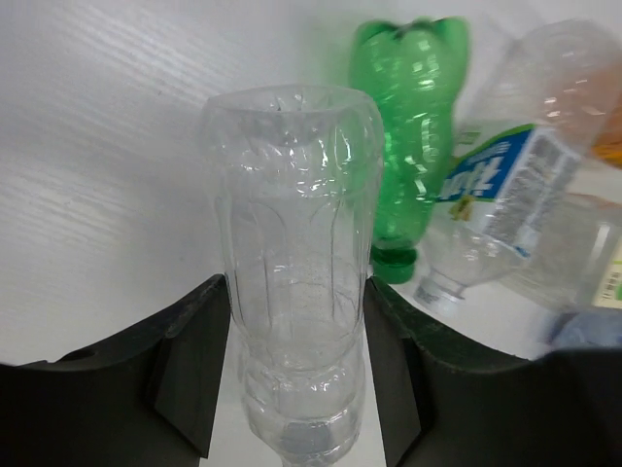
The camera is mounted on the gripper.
[request] Is the camera more than 500 mm away from the green bottle at [403, 127]? Write 1 for yes and 0 for no. Answer "unknown" if you can't see it.
[reply] 0
[request] How far off is the spot at [106, 178] from the spot at [185, 291]? Roughly is fine.
[reply] It comes to 80 mm.
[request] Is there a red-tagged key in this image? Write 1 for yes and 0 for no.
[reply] 0
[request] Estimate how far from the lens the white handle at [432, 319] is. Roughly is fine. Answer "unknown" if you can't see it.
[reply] unknown
[request] Calculate the distance from the spot at [283, 14] to the spot at [203, 163]. Roughly is fine.
[reply] Roughly 94 mm.
